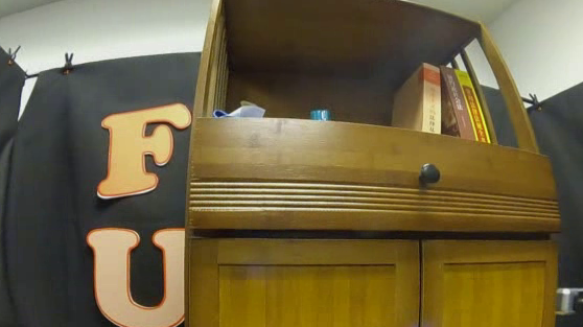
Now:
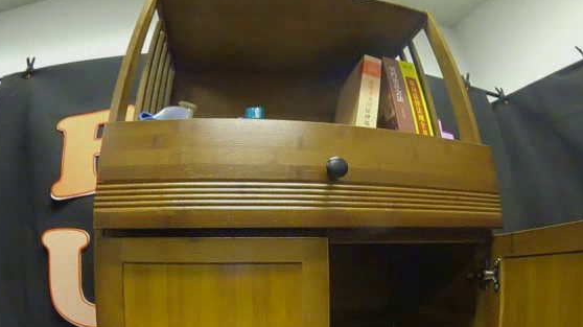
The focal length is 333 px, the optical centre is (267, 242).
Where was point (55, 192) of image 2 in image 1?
[102, 191]
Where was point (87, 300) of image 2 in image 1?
[136, 302]
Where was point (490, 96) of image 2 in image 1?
[525, 102]
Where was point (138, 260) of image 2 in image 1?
[234, 262]
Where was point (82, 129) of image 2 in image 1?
[129, 126]
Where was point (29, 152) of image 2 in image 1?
[72, 148]
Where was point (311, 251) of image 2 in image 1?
[404, 253]
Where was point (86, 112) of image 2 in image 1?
[132, 109]
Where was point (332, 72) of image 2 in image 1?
[382, 78]
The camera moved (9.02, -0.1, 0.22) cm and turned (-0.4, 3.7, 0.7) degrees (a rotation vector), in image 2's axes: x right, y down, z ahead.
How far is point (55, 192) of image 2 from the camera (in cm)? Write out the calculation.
Match in image 1: (102, 191)
Lens distortion: too large to triangulate
Depth by eye ~ 82.9 cm
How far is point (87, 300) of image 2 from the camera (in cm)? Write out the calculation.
Match in image 1: (136, 302)
Lens distortion: too large to triangulate
Depth by eye ~ 82.1 cm
